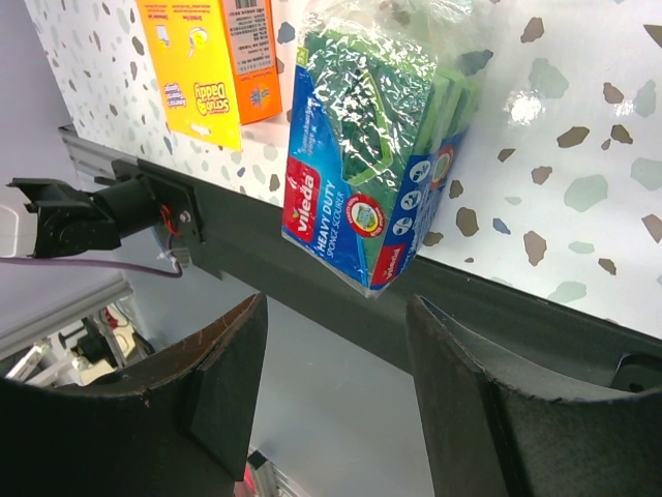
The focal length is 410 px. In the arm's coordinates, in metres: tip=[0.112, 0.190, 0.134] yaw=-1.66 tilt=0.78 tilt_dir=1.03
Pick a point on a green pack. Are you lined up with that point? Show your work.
Green pack: pixel (372, 155)
Going straight down, the gripper lands at: (486, 196)
Offset right in the image ≈ -0.034 m
Offset up in the image ≈ 0.032 m
Image right, in the arm's axes = (cos(yaw), sin(yaw)) = (cos(-1.66), sin(-1.66)) = (-0.089, -0.996)
Image up, in the arm's axes = (-sin(yaw), cos(yaw)) = (0.996, -0.089)
Move = offset right * image right + offset up * image up = -0.034 * (-0.089, -0.996) + 0.032 * (0.996, -0.089) = (0.035, 0.031) m
Target = tip + move = (0.112, 0.190) + (0.035, 0.031) = (0.147, 0.221) m
Length of the move = sqrt(0.035^2 + 0.031^2) = 0.047 m
Lined up (within 0.02 m)? 0.047 >= 0.02, so no
